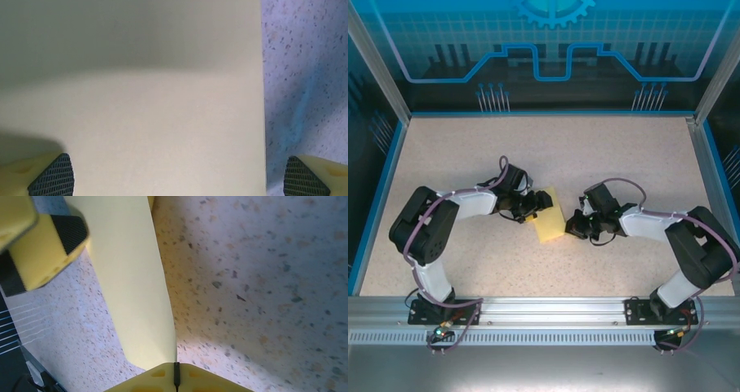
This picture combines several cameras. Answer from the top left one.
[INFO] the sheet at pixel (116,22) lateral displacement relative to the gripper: left: 1.8 centimetres
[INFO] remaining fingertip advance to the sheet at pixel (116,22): 1.8 centimetres
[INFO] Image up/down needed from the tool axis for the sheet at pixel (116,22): up
